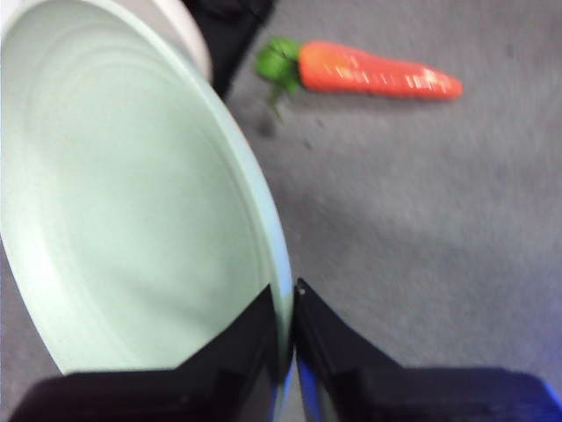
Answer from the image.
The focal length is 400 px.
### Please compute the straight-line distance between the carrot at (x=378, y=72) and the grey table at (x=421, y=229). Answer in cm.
Approximately 13.2 cm.

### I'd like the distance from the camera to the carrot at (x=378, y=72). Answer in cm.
Approximately 32.8 cm.

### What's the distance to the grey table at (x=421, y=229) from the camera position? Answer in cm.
It's roughly 31.5 cm from the lens.

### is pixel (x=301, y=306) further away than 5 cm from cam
yes

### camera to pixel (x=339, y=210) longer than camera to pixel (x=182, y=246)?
yes

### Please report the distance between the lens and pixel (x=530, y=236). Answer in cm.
Roughly 28.8 cm.

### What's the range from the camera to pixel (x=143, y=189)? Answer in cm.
Pixel (x=143, y=189) sits about 16.7 cm away.

